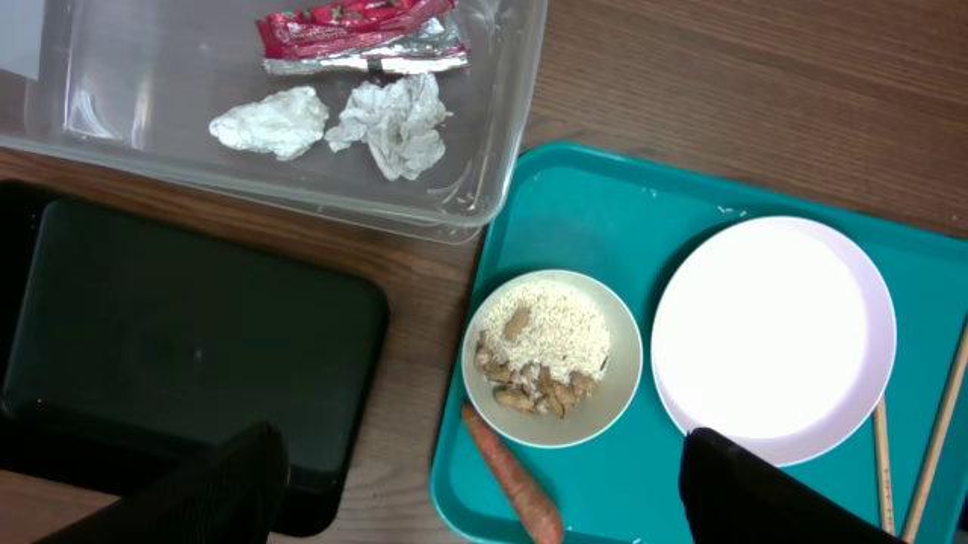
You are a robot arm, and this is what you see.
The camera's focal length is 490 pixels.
- Does the TCP fall short of the teal tray seen at [607, 216] after 5 inches along its heading? Write 1 for yes and 0 for no.
= 1
- Compute the lateral displacement of the bowl seen at [536, 429] from the center of the fingertips. (Unit: inches)
= right: 1.4
- I need to point straight at the red-and-silver wrapper seen at [395, 37]. How much left/right, how much up/down, in inches?
= left: 2.2, up: 2.8
